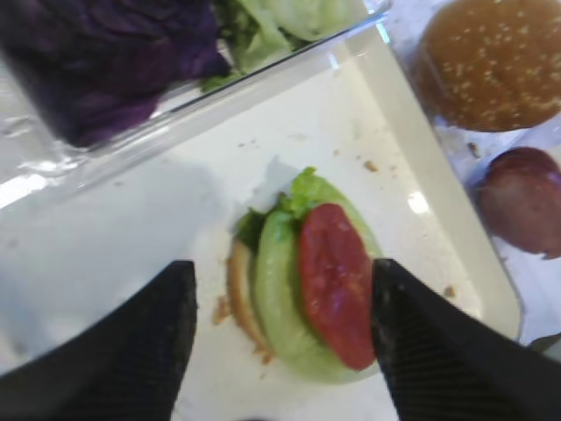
| depth of the tomato slice (cm) | 21 |
| required lateral move for the tomato slice | right |
